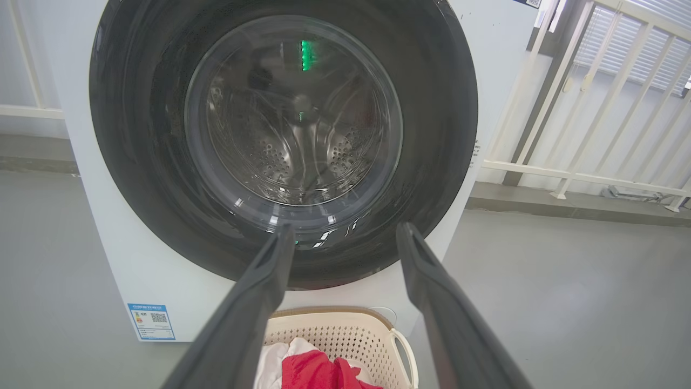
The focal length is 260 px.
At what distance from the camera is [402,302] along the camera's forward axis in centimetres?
56.2

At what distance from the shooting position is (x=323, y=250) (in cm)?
42.9

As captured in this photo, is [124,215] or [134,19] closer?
[134,19]

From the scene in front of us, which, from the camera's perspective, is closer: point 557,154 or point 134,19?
point 134,19

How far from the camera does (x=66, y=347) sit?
505 mm

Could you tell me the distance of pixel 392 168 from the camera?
0.40 metres

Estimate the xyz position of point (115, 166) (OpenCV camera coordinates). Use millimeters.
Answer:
(-293, -56, 320)

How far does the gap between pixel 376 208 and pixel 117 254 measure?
1.397ft

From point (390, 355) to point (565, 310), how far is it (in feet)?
2.36

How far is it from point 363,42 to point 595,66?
169.3 cm

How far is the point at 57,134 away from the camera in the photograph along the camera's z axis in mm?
1137

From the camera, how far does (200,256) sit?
395 millimetres

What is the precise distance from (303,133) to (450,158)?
217mm

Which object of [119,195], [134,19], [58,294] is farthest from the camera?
[58,294]

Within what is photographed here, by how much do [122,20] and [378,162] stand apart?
1.132 ft

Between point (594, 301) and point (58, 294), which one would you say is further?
point (594, 301)

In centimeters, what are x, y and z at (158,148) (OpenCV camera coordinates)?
(-24.6, -8.0, 33.2)

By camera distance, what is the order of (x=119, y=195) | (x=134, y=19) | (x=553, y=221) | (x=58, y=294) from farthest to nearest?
(x=553, y=221), (x=58, y=294), (x=119, y=195), (x=134, y=19)

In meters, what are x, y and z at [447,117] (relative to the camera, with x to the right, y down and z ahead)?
(0.129, -0.121, 0.342)

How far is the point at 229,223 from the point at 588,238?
5.719 feet

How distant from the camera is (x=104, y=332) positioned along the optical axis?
54.9 cm

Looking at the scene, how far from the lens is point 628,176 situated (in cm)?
170.4

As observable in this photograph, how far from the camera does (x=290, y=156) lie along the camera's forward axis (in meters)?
0.42
